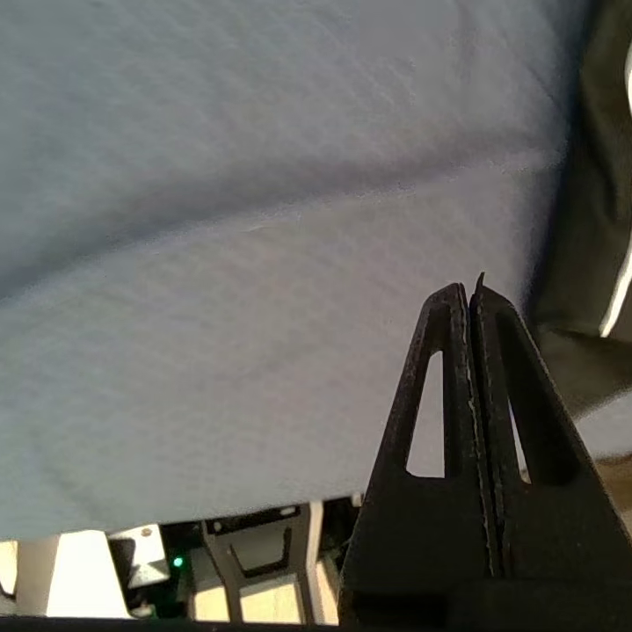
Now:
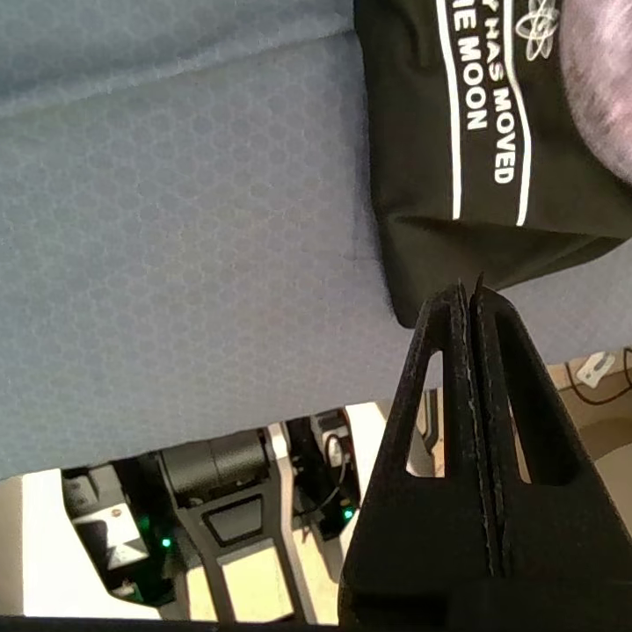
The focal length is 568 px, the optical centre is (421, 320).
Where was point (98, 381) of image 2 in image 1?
[261, 450]
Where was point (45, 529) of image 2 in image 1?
[79, 545]
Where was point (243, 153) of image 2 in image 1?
[442, 260]
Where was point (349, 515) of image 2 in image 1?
hidden
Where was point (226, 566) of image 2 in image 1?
[246, 598]
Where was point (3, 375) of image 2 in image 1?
[185, 441]
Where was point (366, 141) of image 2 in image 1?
[543, 255]
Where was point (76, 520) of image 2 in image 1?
[109, 537]
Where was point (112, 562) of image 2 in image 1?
[133, 581]
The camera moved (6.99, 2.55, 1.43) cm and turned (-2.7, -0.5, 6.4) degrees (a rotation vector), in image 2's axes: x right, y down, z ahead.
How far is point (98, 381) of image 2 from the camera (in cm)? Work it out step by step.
Same point in image 1: (261, 450)
Lens distortion: too large to triangulate
Depth ≈ 22.2 cm
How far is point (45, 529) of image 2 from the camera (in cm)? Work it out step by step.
Same point in image 1: (79, 545)
Lens distortion: too large to triangulate
Depth ≈ 57.5 cm
